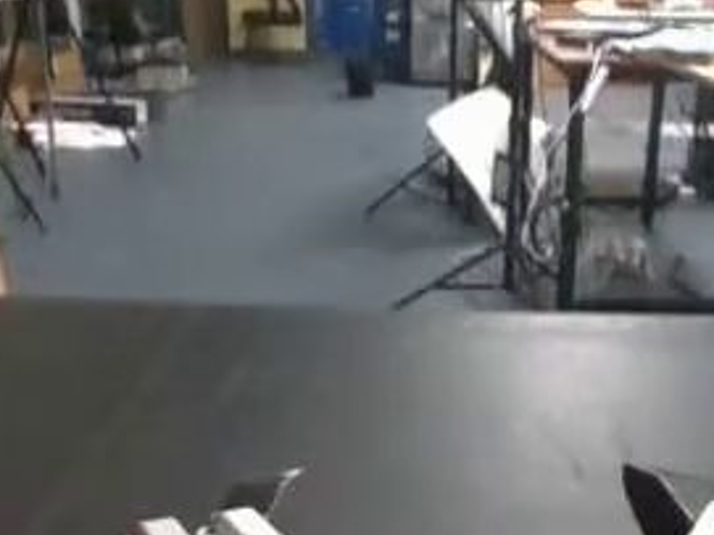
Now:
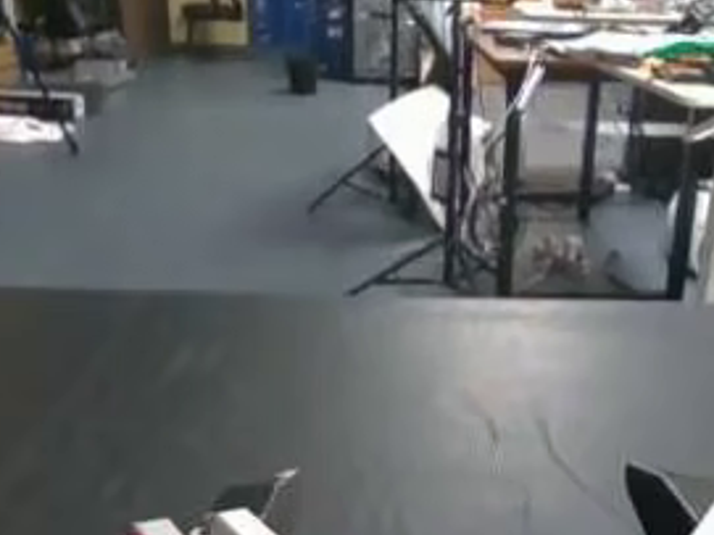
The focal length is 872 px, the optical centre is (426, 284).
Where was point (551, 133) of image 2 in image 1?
[615, 134]
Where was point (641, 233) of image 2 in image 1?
[707, 237]
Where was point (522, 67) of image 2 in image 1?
[586, 67]
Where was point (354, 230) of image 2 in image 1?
[412, 234]
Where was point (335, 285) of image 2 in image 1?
[390, 295]
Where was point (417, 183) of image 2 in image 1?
[476, 186]
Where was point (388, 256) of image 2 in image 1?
[448, 261]
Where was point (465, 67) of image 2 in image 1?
[525, 68]
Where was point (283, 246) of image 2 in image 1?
[341, 250]
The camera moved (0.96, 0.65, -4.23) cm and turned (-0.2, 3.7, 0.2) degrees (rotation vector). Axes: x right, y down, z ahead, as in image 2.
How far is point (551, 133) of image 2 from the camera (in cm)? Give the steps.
Same point in image 1: (615, 134)
Lens distortion: small
With the camera's turn undone = (615, 134) rotated by (0.2, -3.7, -0.2) degrees = (556, 132)
Shift in x = 556 − 551 = 5 px, too small to triangulate
Depth by eye ≈ 390.5 cm
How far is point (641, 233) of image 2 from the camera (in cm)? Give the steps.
Same point in image 1: (707, 237)
Lens distortion: small
With the camera's turn undone = (707, 237) rotated by (0.2, -3.7, -0.2) degrees = (646, 234)
Shift in x = 646 − 641 = 5 px, too small to triangulate
Depth by eye ≈ 330.7 cm
